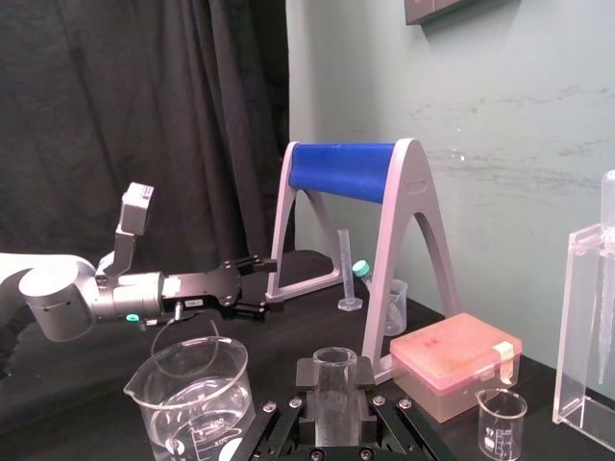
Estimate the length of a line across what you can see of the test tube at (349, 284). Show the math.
Physical size: about 11.7 cm
Endpoints: (349, 240), (350, 310)
Size in pixels = sqrt((350 - 349)^2 + (310 - 240)^2) = 70 px
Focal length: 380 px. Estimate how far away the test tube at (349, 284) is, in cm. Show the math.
Depth = focal length * physical size / size in pixels = 380 * 11.7 / 70 = 63.5 cm
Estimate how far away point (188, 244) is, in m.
1.282
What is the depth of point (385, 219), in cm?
41.3
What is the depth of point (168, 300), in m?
0.456
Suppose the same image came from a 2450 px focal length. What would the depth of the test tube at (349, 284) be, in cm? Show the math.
Depth = focal length * physical size / size in pixels = 2450 * 11.7 / 70 = 409.5 cm
